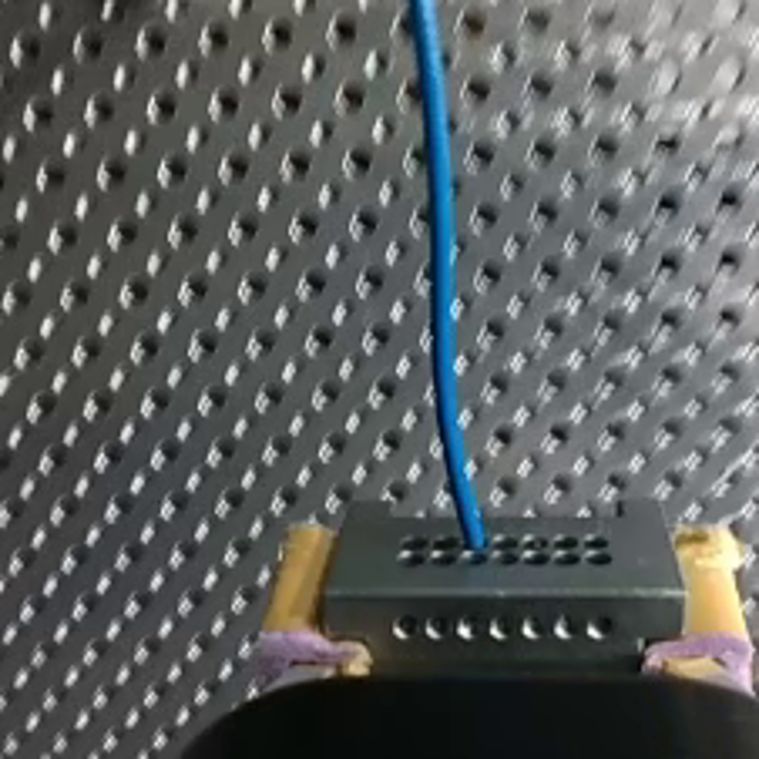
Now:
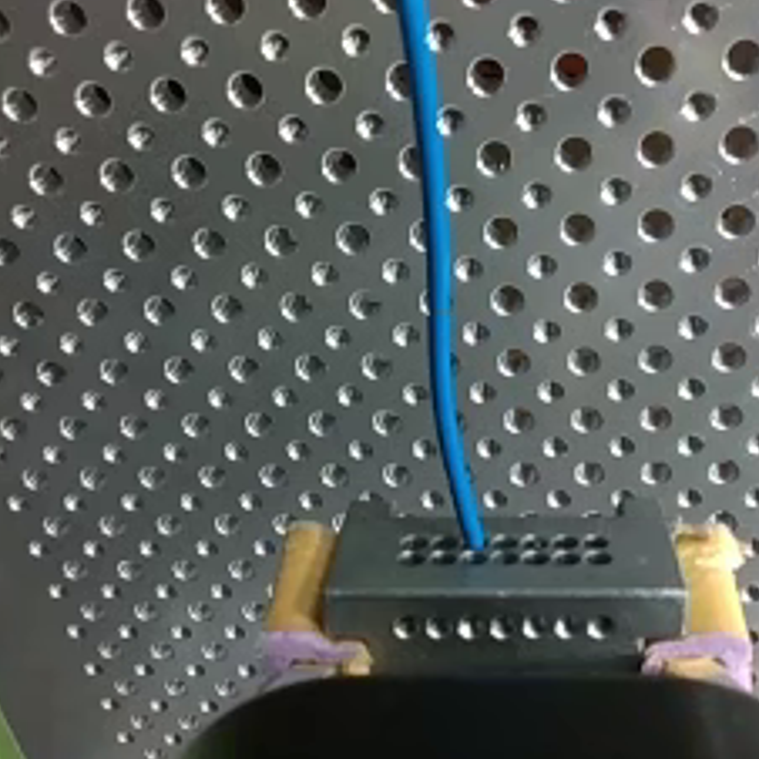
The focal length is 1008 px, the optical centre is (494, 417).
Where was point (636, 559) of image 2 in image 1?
on the gripper
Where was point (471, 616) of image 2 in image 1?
moved
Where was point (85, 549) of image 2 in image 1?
out of view
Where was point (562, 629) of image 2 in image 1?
moved
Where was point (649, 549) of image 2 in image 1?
on the gripper
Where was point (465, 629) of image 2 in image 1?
moved
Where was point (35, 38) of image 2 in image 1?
out of view
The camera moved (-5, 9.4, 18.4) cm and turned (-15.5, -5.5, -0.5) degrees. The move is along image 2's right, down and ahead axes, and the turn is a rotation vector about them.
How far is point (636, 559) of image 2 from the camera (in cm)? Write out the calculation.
Same point in image 1: it moves with the camera, so can't triangulate
Estimated depth ≈ 11.5 cm
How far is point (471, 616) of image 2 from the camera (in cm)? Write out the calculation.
Same point in image 1: it moved, so can't triangulate
Estimated depth ≈ 11.1 cm
